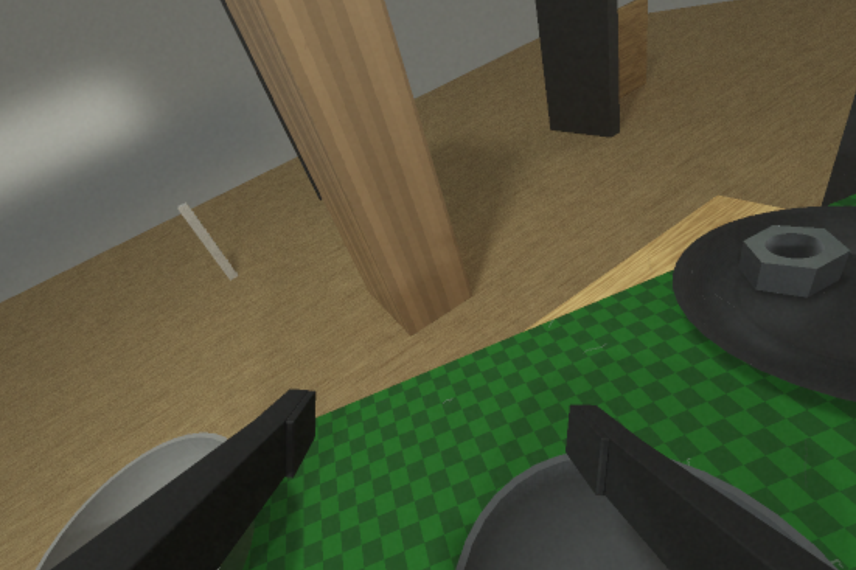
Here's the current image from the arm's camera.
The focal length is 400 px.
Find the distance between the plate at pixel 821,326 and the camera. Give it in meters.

0.211m

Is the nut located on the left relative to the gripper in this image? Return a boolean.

false

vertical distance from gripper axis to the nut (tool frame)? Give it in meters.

0.043m up

